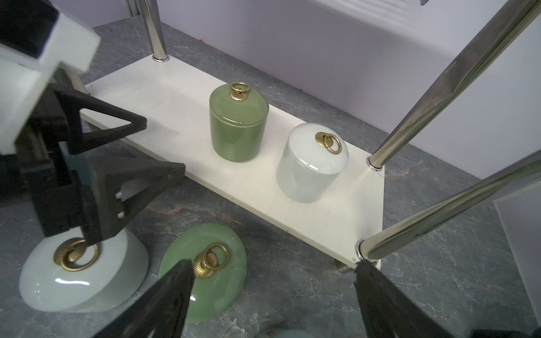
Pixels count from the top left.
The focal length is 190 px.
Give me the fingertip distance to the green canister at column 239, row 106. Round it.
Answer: roughly 18 cm
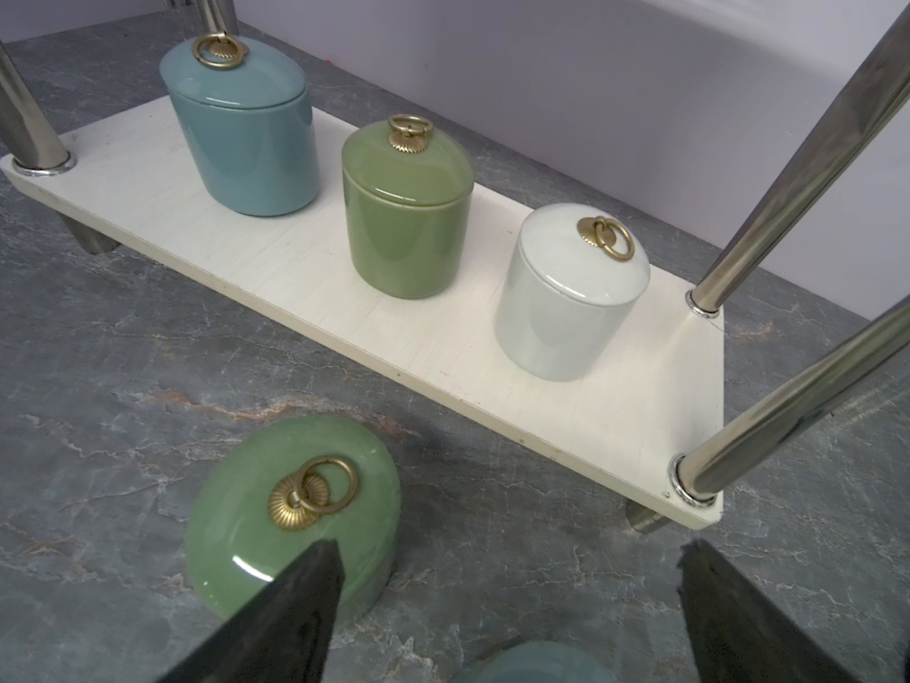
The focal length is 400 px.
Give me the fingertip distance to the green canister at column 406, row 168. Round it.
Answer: roughly 19 cm
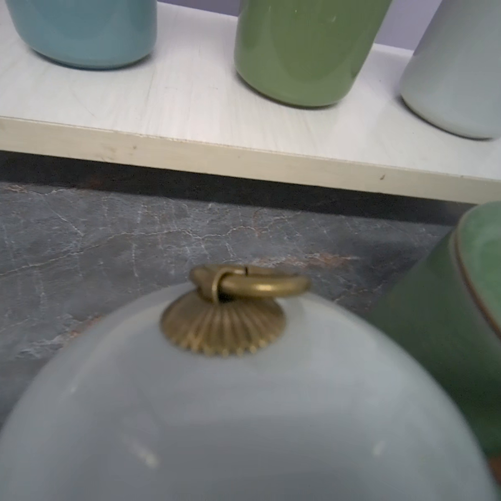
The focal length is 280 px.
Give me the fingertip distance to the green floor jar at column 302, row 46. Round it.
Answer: roughly 15 cm
